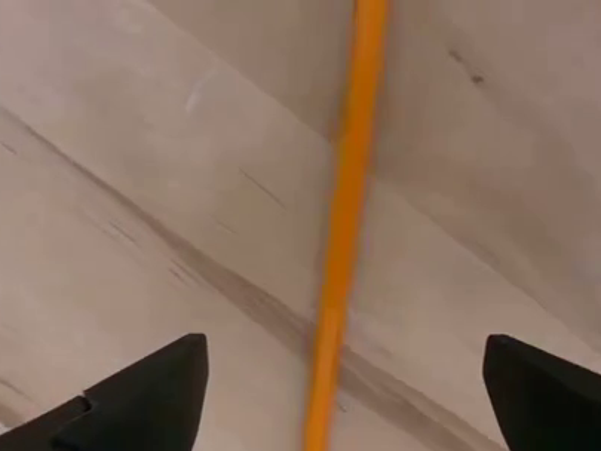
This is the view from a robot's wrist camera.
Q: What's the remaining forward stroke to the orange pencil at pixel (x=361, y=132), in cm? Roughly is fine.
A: Close to 4 cm.
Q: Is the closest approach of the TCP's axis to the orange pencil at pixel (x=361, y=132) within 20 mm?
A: no
